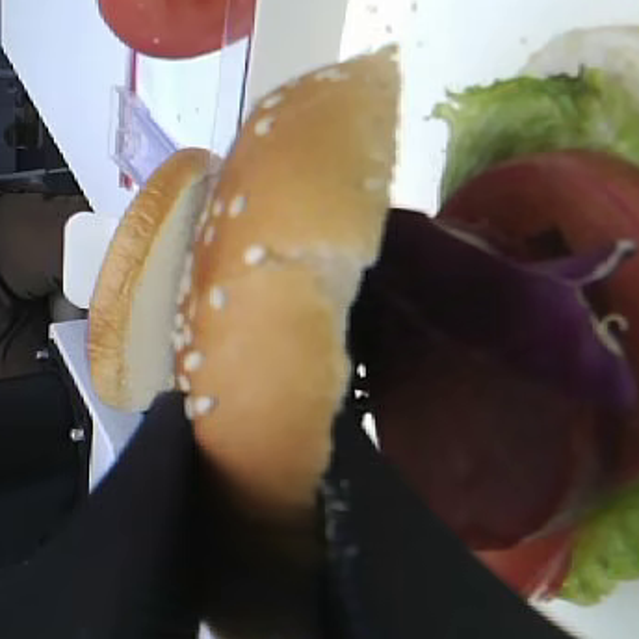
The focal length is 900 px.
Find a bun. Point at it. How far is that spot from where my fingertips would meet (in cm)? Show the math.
Where the fingertips would meet: at (254, 464), depth ≈ 11.9 cm
Bun: at (132, 301), depth ≈ 25.5 cm
Ahead = object depth - fingertip depth = 25.5 - 11.9 = 13.6 cm
Right of the fingertips ≈ -3.4 cm
Down from the fingertips ≈ -0.8 cm
Distance = sqrt(ahead^2 + right^2 + down^2) = sqrt(13.6^2 + (-3.4)^2 + (-0.8)^2) = 14.0 cm
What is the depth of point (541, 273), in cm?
12.9
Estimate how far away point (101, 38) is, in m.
0.48
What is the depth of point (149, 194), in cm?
26.3
